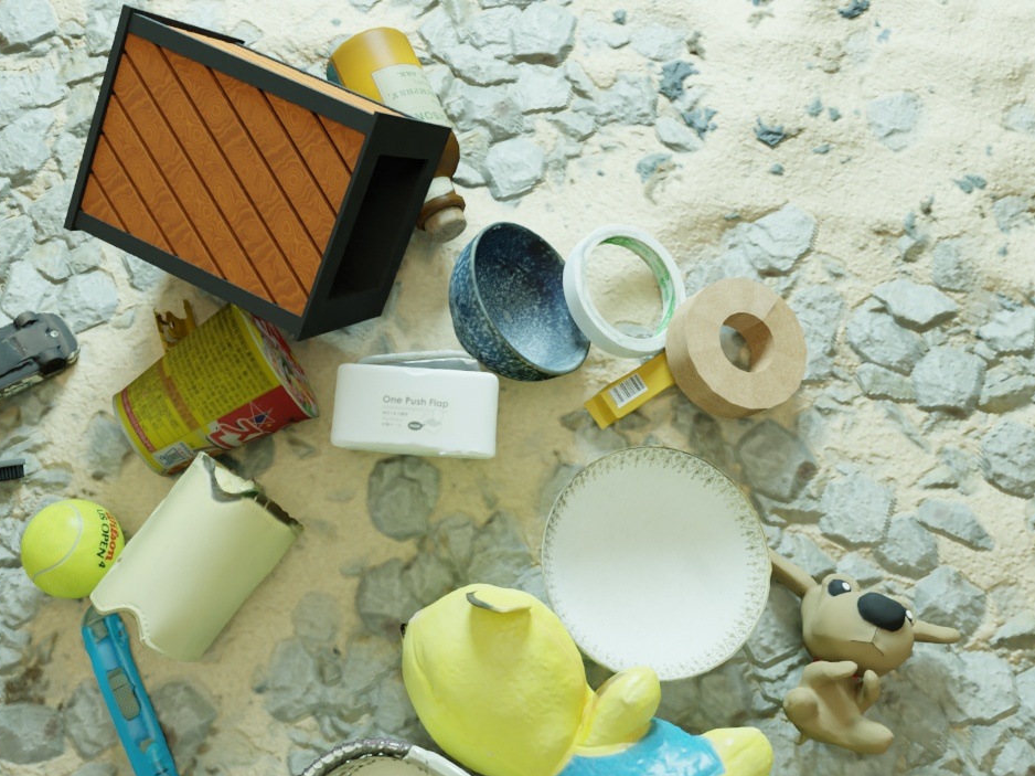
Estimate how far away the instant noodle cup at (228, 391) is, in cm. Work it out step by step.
Edge pixels: (117, 416), (290, 348)
True size: about 12.6 cm
Size in the image = sqrt((290 - 117)^2 + (416 - 348)^2) = 186 px
Focal length: about 1010 px
Depth = focal length * true size / size in the image = 1010 * 12.6 / 186 = 68.4 cm
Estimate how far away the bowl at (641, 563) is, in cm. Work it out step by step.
Edge pixels: (664, 447), (665, 681)
True size: about 15.3 cm
Size in the image = sqrt((665 - 664)^2 + (681 - 447)^2) = 234 px
Depth = focal length * true size / size in the image = 1010 * 15.3 / 234 = 66.0 cm
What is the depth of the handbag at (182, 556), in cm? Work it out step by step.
Edge pixels: (260, 486), (138, 637)
True size: about 12.4 cm
Size in the image = sqrt((260 - 138)^2 + (637 - 486)^2) = 194 px
Depth = focal length * true size / size in the image = 1010 * 12.4 / 194 = 64.6 cm
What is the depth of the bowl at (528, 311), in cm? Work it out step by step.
Edge pixels: (519, 224), (519, 380)
True size: about 10.8 cm
Size in the image = 380 - 224 = 156 px
Depth = focal length * true size / size in the image = 1010 * 10.8 / 156 = 69.9 cm
